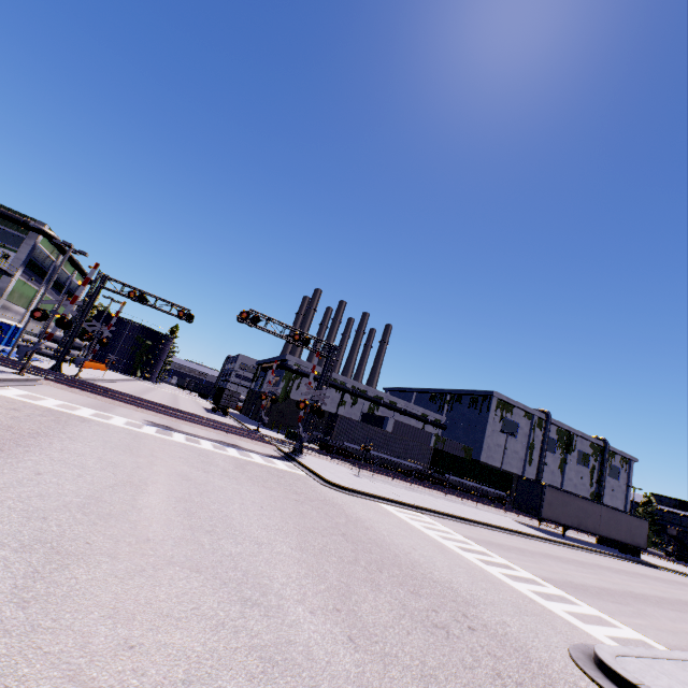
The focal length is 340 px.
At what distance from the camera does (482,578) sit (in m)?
9.97

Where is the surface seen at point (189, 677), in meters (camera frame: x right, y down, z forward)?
(-1.51, 3.27, 3.37)

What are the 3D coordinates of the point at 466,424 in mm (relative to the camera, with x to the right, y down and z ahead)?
(20173, 13241, 56875)

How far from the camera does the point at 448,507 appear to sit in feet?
74.2

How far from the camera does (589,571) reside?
17.5 m

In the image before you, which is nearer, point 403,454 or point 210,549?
point 210,549

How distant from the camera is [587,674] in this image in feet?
19.9

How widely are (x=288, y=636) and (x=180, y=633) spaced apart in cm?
138

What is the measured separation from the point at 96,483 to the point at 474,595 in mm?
9228

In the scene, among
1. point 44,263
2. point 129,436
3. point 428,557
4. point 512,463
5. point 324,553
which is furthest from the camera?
point 512,463

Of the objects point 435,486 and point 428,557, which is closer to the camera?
point 428,557

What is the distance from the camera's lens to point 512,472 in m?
54.6

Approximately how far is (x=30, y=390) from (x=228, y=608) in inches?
723

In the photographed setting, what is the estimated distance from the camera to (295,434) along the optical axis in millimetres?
37969

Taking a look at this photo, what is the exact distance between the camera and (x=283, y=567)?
6488 millimetres

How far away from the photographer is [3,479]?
20.7 feet

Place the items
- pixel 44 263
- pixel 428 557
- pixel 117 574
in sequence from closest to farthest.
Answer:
pixel 117 574, pixel 428 557, pixel 44 263

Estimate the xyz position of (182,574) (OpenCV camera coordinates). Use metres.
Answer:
(-2.41, 3.43, 5.12)

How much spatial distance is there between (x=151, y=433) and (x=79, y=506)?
1051 cm

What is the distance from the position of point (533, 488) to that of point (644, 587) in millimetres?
11235

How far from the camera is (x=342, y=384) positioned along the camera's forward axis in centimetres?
5409

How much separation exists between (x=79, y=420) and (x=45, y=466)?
22.9 feet
